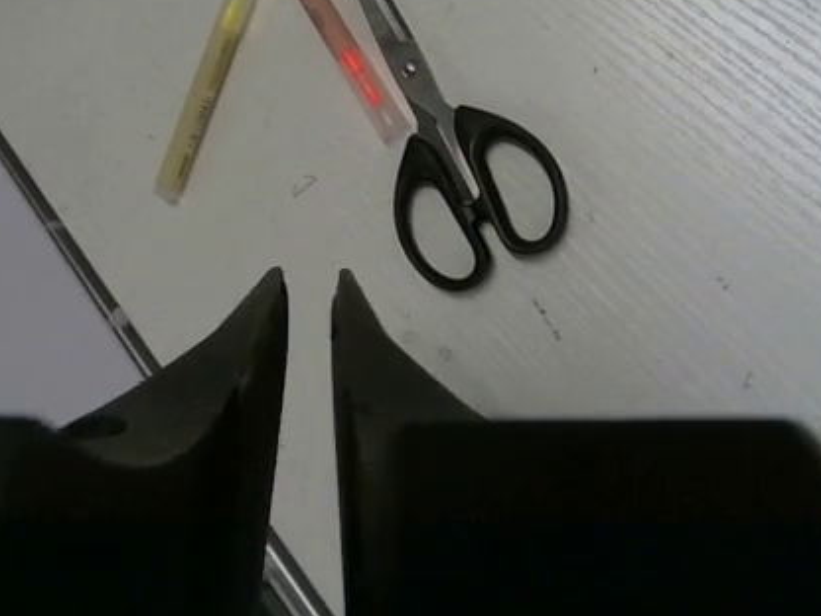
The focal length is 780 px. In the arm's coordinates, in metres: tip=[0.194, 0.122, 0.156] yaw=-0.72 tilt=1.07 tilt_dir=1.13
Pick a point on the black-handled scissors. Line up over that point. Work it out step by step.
Black-handled scissors: pixel (452, 137)
Where the gripper would land: (510, 292)
Offset right in the image ≈ -0.020 m
Offset up in the image ≈ 0.057 m
Image right, in the arm's axes = (cos(yaw), sin(yaw)) = (cos(-0.72), sin(-0.72)) = (0.752, -0.659)
Image up, in the arm's axes = (-sin(yaw), cos(yaw)) = (0.659, 0.752)
Move = offset right × image right + offset up × image up = -0.020 × (0.752, -0.659) + 0.057 × (0.659, 0.752) = (0.023, 0.056) m
Goal = tip + move = (0.194, 0.122) + (0.023, 0.056) = (0.217, 0.178) m
Length of the move = √(0.023² + 0.056²) = 0.061 m
Lined up already (within 0.02 m)? 0.061 ≥ 0.02, so no
